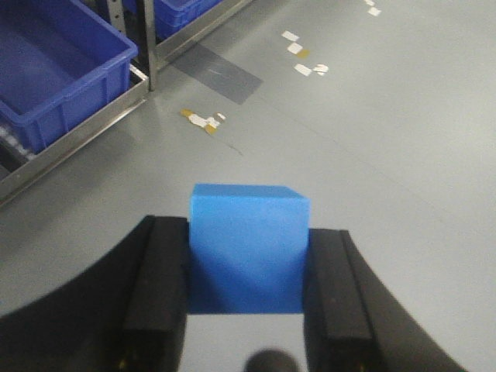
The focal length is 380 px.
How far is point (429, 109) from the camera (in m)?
1.458
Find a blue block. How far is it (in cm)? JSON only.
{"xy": [249, 230], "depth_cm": 10.2}
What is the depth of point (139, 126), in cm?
130.5
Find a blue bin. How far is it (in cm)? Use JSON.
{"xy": [64, 58], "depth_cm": 152.8}
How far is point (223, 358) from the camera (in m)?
1.093
